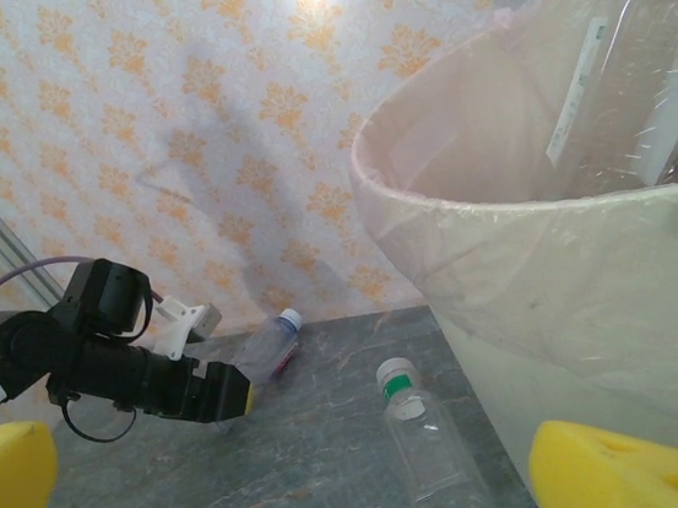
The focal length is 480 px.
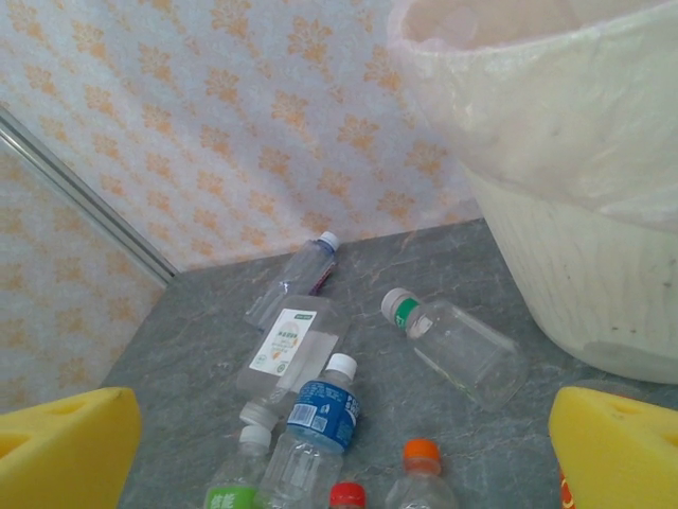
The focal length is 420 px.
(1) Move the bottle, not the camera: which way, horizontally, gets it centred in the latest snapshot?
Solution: left
